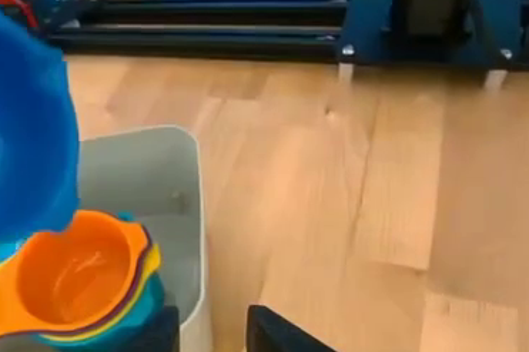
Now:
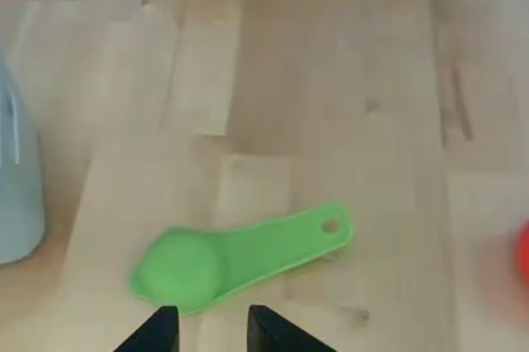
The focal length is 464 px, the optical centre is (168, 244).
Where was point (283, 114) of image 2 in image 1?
[502, 253]
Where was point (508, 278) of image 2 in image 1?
out of view
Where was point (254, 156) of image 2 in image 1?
[466, 299]
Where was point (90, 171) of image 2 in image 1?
[265, 289]
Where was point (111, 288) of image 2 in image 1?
out of view
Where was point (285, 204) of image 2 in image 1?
out of view
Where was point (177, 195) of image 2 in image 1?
[369, 334]
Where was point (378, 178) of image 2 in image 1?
out of view
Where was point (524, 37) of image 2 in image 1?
out of view
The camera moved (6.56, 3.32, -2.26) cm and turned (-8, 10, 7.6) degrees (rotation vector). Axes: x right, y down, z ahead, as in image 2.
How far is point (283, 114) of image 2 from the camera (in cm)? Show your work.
In image 1: (502, 253)
Lens distortion: small
With the camera's turn undone = (502, 253) rotated by (8, -10, -7.6) degrees = (390, 155)
Parallax in x = 390 - 283 = 107 px
Pixels from centre = 390 - 168 = 222 px
Depth = (focal length × move right - pixels from centre × move ahead) / parallax = (464 × 6.56 - 222 × (-2.26)) / 107 = (3043.84 - (-501.72)) / 107 = 3545.56 / 107 = 33.1 cm
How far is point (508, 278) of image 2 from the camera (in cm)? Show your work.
In image 1: out of view, so can't triangulate
Estimated depth ≈ 25.9 cm
